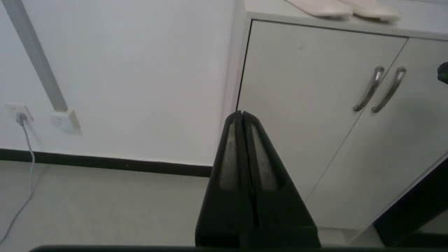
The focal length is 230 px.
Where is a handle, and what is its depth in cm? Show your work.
Pixel: (358, 107)
Endpoints: (357, 111), (382, 67)
Apparent span = sqrt((382 - 357)^2 + (111 - 67)^2) = 51 px
Actual span: about 8.7 cm
Distance = focal length * actual span / apparent span = 230 * 8.7 / 51 = 39.2 cm
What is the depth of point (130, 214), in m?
0.83
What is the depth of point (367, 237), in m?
0.89
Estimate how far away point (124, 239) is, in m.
0.77
